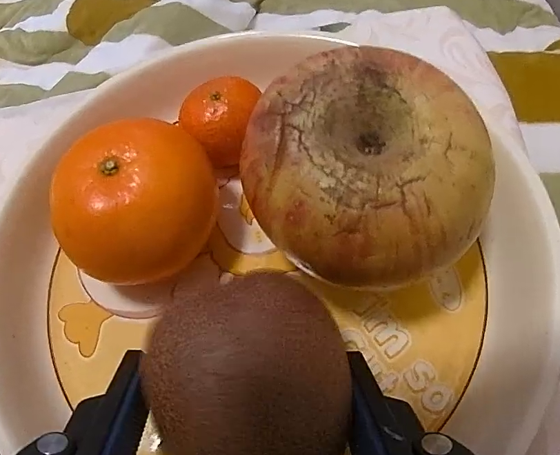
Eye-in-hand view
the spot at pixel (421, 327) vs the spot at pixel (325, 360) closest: The spot at pixel (325, 360).
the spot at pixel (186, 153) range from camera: 12.6 cm.
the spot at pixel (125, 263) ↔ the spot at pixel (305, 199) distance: 5.9 cm.
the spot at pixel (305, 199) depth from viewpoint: 9.9 cm.
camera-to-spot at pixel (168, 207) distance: 11.9 cm.
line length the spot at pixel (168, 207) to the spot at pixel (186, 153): 1.9 cm.
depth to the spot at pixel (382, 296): 13.9 cm.
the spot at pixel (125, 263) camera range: 12.1 cm.
